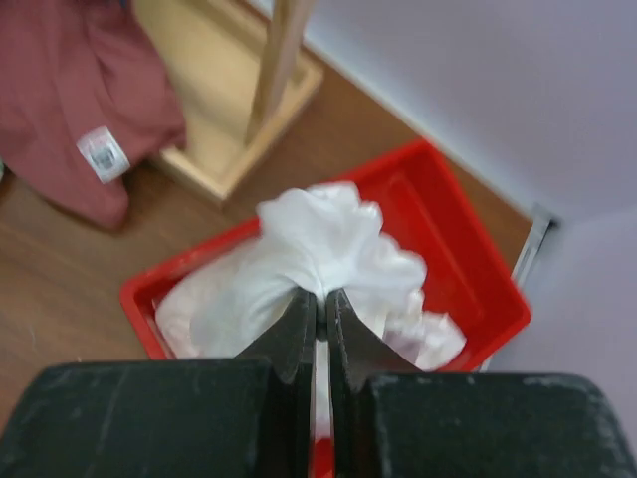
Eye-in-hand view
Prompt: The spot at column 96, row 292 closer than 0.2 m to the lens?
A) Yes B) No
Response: B

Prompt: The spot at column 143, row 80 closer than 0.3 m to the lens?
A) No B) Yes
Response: A

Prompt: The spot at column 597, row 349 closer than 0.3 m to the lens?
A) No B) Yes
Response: A

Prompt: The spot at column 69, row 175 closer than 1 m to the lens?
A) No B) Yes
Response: B

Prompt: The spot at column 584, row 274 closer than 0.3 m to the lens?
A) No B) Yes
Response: A

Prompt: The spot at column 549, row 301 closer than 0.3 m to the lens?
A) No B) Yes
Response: A

